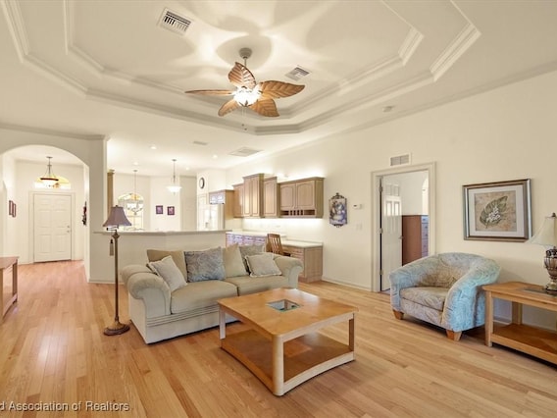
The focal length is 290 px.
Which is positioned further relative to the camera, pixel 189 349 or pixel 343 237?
pixel 343 237

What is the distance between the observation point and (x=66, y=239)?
327 inches

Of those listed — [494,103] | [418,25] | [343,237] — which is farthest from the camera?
[343,237]

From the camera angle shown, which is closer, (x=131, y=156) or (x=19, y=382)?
(x=19, y=382)

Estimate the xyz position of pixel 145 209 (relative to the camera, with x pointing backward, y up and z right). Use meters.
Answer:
(-10.85, -0.01, -5.05)

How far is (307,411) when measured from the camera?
6.61ft

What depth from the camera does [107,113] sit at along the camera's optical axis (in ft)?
14.1

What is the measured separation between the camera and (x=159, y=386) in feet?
7.38

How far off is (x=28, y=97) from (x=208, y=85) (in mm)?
2358

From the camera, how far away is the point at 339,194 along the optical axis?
5.69 meters

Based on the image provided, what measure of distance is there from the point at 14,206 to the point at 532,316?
10622 millimetres

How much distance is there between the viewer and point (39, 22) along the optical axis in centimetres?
242

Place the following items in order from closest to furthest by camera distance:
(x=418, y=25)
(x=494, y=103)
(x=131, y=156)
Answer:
(x=418, y=25) < (x=494, y=103) < (x=131, y=156)

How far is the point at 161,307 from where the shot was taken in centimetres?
297

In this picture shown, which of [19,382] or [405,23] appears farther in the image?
[405,23]

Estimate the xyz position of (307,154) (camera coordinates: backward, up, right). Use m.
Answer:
(-6.41, 1.19, 0.62)

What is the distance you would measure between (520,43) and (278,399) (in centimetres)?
383

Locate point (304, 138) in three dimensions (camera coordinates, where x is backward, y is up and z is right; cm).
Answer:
(-603, 144, 52)

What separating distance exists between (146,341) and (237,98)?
2.71 m

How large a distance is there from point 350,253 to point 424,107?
2687mm

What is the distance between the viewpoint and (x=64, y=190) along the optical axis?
8.31 meters

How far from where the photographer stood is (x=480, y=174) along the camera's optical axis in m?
3.83

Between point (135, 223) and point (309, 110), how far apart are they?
8744mm
